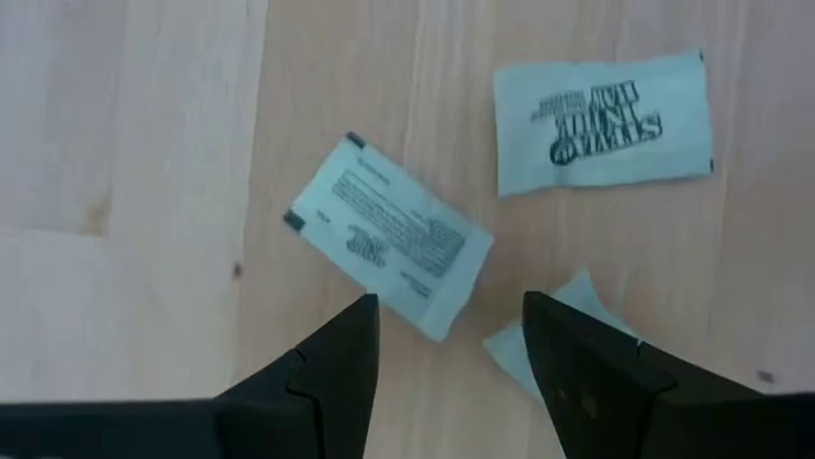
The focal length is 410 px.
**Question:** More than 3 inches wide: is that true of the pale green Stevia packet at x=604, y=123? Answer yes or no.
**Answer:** no

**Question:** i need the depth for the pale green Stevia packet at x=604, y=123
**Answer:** approx. 4.6 inches

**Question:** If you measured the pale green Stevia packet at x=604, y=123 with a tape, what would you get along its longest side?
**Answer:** approx. 2.3 inches

